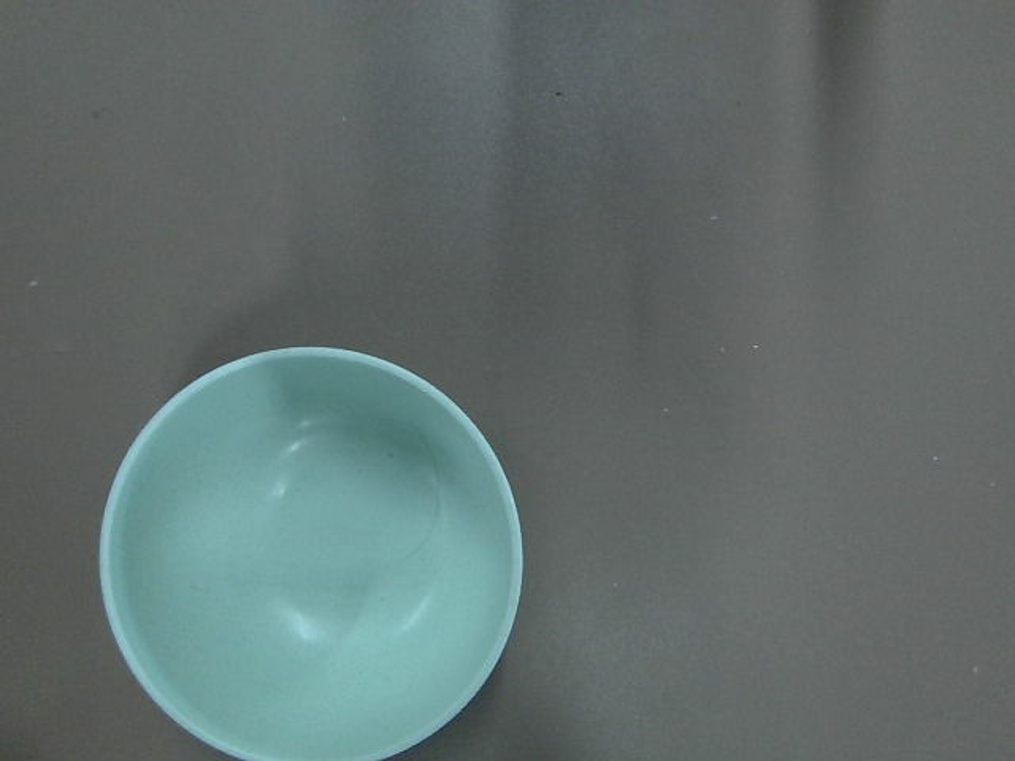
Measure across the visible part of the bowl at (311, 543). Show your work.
Real span: about 13.4 cm
Edges: (100, 554), (520, 554)
Span in pixels = 520 - 100 = 420 px
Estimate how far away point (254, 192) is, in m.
0.29
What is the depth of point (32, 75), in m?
0.29
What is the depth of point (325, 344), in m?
0.29
